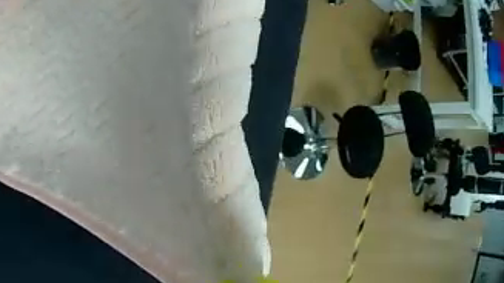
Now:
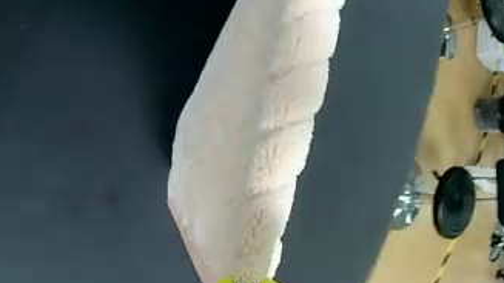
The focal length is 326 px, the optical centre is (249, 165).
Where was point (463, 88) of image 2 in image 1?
[357, 31]
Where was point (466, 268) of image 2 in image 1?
[390, 205]
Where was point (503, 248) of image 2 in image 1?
[425, 181]
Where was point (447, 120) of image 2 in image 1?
[344, 63]
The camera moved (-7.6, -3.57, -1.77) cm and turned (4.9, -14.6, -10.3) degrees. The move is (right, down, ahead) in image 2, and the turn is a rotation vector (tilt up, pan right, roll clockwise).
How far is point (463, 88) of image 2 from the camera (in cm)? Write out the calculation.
Same point in image 1: (357, 31)
Lens distortion: too large to triangulate
Depth: about 152.4 cm
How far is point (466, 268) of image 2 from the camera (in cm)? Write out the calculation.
Same point in image 1: (390, 205)
Lens distortion: too large to triangulate
Depth: about 167.9 cm
